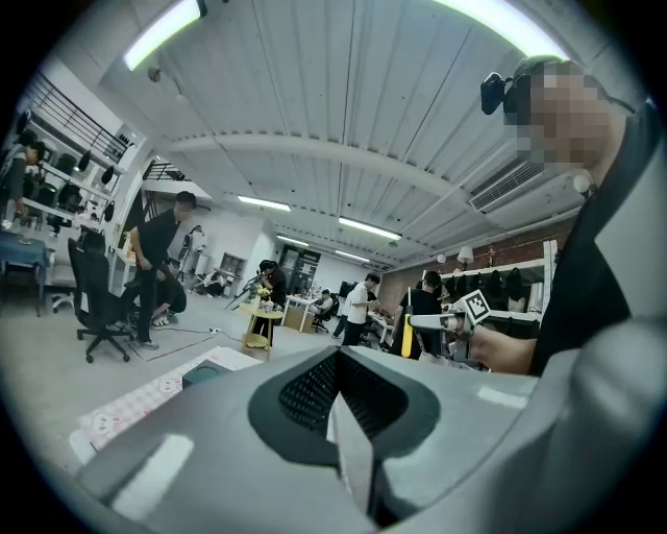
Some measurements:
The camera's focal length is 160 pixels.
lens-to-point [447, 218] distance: 2.30 metres
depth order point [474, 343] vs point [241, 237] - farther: point [241, 237]
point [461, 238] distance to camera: 2.68 metres
